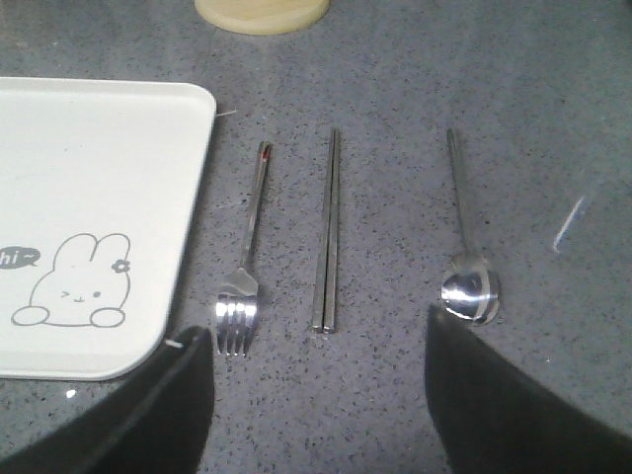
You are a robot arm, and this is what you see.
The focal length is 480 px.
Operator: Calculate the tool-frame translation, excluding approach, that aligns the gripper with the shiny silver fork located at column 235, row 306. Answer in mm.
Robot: 53 to the left; 83 down
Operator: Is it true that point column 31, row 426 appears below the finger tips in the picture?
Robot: yes
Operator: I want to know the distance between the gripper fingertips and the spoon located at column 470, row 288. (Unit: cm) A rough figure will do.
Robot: 22
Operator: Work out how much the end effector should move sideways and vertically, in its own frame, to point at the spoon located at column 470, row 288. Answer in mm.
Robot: 98 to the right; 79 down
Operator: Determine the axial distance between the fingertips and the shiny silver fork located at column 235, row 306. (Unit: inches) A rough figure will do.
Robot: 7
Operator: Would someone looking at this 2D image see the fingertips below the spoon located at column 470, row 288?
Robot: yes
